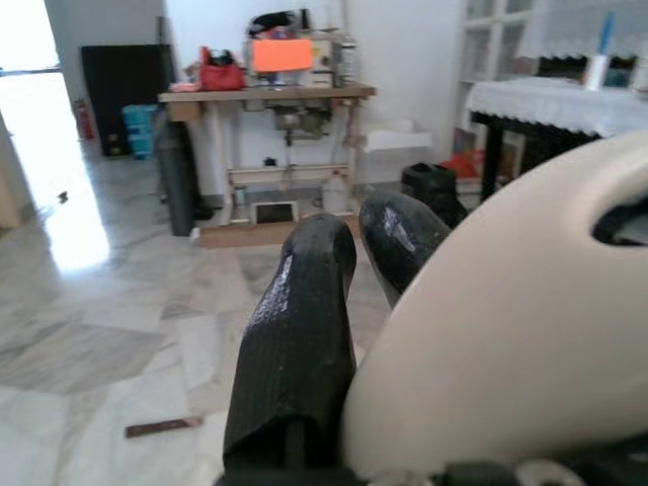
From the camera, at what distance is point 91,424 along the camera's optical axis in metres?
1.00

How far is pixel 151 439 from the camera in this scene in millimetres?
964

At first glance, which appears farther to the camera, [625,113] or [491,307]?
[625,113]

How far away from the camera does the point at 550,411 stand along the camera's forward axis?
0.07 m

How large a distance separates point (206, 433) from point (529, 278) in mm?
1069

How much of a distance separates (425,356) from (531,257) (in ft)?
0.09

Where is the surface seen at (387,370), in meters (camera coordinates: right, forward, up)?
(0.013, 0.084, -0.028)

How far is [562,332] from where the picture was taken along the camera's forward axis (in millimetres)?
64

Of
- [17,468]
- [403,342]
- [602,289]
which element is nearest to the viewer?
[602,289]

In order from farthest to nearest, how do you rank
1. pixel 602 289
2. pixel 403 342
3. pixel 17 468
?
pixel 17 468, pixel 403 342, pixel 602 289

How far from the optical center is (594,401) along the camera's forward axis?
0.06 meters

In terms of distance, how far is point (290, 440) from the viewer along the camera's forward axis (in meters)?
0.08

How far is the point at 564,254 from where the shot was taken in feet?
0.22

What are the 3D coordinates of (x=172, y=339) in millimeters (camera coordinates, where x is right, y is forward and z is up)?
(-484, 1299, -331)

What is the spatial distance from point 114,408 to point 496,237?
121.2 cm

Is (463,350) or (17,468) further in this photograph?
(17,468)

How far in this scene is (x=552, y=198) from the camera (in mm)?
78

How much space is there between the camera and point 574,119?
3.730 ft

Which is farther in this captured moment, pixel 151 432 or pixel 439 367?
pixel 151 432

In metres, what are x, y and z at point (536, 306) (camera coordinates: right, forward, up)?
(0.035, 0.066, -0.011)

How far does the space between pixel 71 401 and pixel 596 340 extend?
1309mm

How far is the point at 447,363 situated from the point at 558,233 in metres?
0.03
